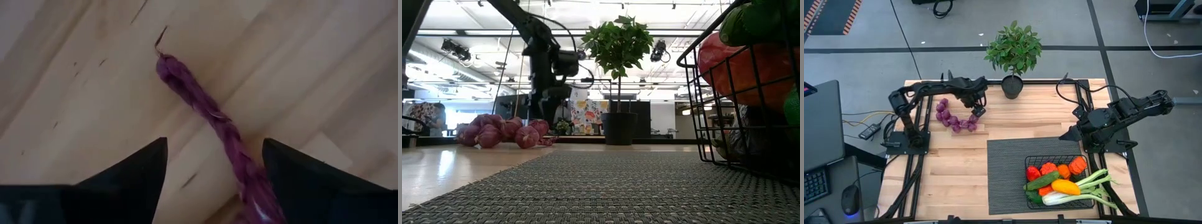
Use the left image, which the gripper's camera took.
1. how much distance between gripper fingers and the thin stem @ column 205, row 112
Roughly 1.6in.
